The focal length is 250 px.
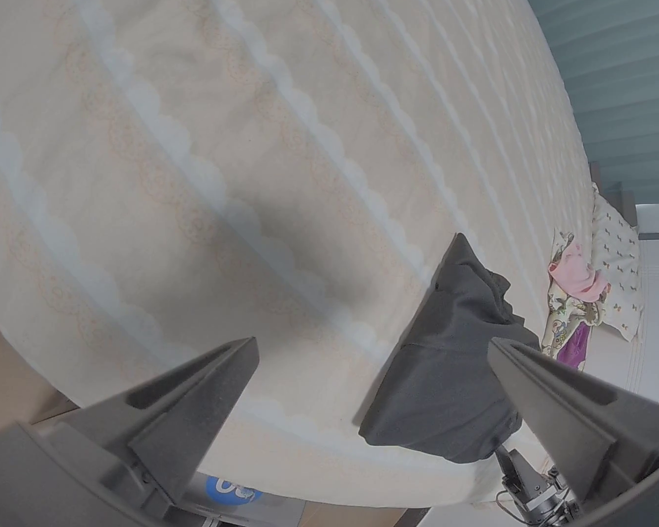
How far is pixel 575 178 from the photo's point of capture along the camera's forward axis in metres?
0.591

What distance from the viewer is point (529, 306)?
36.3cm

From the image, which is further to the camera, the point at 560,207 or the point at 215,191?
the point at 560,207

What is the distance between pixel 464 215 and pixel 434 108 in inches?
4.58

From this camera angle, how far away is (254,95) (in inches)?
5.12

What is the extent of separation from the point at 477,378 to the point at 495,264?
0.476 feet

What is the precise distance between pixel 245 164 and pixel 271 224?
3.7cm

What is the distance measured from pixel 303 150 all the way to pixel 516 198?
338mm

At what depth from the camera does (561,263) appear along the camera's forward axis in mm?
404

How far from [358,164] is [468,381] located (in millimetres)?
227

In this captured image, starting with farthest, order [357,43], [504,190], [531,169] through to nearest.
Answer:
[531,169] → [504,190] → [357,43]

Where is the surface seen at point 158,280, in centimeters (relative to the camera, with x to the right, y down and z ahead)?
(-8.7, 1.1, 12.0)

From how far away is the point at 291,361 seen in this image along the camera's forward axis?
0.525ft

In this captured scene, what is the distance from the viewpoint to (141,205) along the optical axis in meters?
0.112

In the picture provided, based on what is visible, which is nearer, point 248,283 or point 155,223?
point 155,223

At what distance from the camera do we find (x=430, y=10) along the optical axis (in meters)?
0.192

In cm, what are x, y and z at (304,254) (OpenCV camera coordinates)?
(-1.5, -0.5, 15.9)

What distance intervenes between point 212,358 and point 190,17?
0.180m

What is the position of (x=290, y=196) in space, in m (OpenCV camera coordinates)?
(-0.024, -0.040, 0.150)

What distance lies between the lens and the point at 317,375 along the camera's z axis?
170 mm

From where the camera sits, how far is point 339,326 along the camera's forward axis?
17.6 cm

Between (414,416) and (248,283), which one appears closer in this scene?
(248,283)

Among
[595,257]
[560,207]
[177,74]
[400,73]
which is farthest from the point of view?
[595,257]
